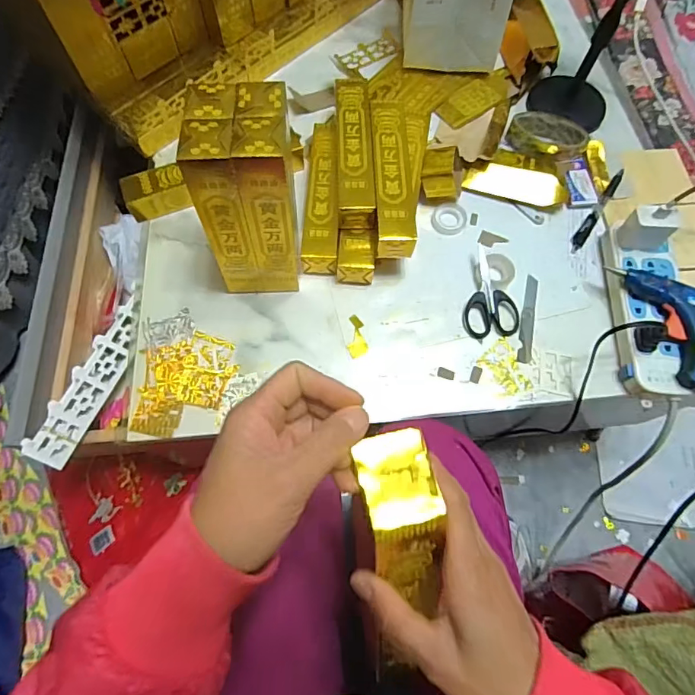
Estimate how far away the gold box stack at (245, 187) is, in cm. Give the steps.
Edge pixels: (228, 84), (244, 293)
Physical span ≈ 21.6 cm
Span in the image = √((244 − 228)² + (293 − 84)²) = 210 px
Focal length ≈ 480 px
Depth = focal length × physical span ÷ span in the image = 480 × 21.6 ÷ 210 = 49.4 cm
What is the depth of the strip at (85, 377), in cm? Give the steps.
Edge pixels: (138, 293), (23, 456)
Physical span ≈ 25.5 cm
Span in the image = √((138 − 23)² + (456 − 293)²) = 199 px
Depth = focal length × physical span ÷ span in the image = 480 × 25.5 ÷ 199 = 61.5 cm
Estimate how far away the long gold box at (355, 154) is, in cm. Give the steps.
Edge pixels: (353, 79), (357, 229)
Physical span ≈ 18.5 cm
Span in the image = √((357 − 353)² + (229 − 79)²) = 150 px
Depth = focal length × physical span ÷ span in the image = 480 × 18.5 ÷ 150 = 59.2 cm
